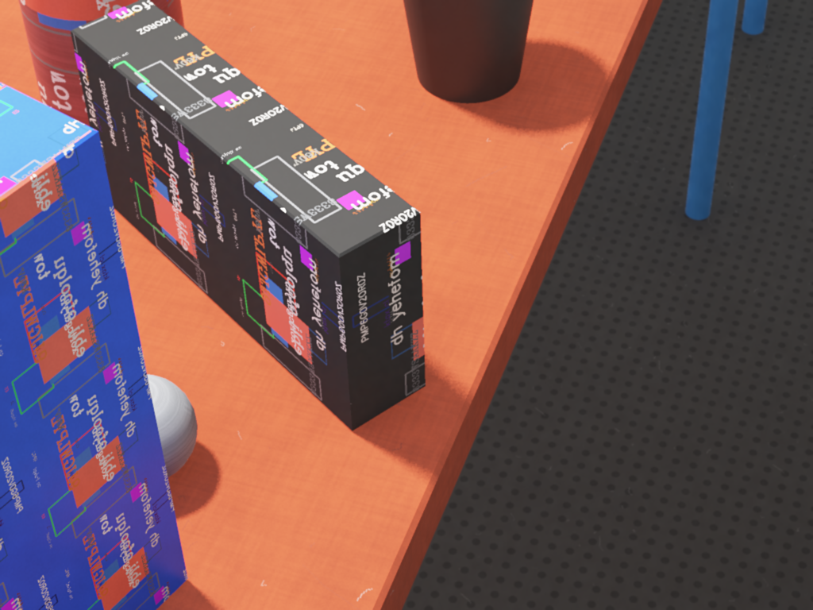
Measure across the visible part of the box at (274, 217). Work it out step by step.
Physical size ≈ 19.4 cm
Edges: (73, 29), (424, 357)
Size in pixels = √((424 - 73)² + (357 - 29)²) = 480 px
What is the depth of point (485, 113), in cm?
75.4
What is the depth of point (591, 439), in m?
1.631
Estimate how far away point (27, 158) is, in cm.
42.3
